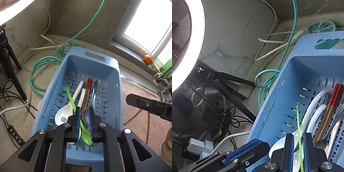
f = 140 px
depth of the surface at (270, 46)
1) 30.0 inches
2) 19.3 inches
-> 2)
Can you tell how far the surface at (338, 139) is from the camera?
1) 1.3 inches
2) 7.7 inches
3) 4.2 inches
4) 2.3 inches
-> 2)
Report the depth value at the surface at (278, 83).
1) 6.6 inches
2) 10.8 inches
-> 2)
